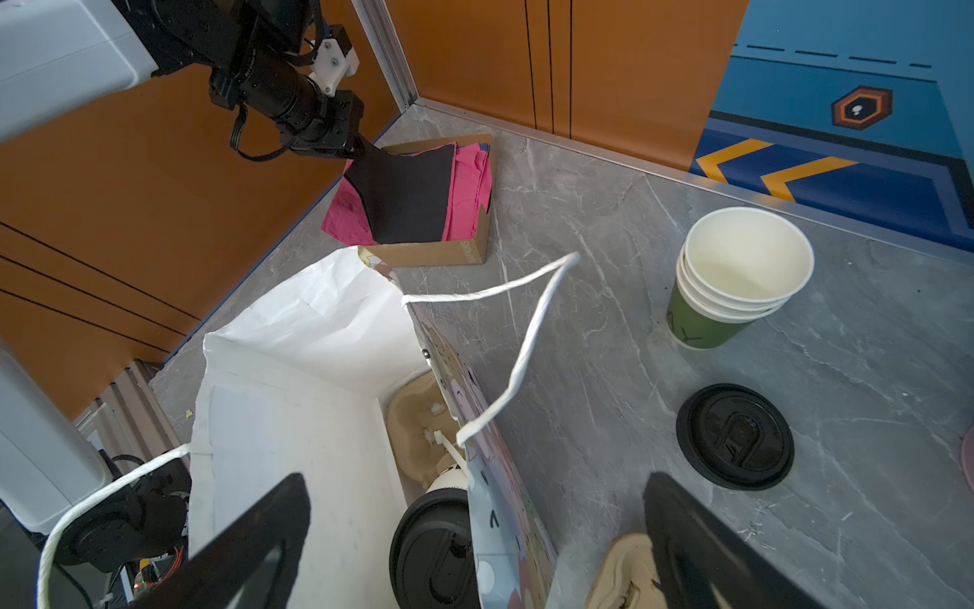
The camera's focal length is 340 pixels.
Q1. A stop to keep the black lid located at (732, 430) from being dragged toward the gripper should go on which side of the black lid located at (732, 430), right or left, in the camera's view?
A1. Left

Q2. In the camera's view, which direction should the gripper travel to get farther from the black lid located at (732, 430), right or left?
A2. Left

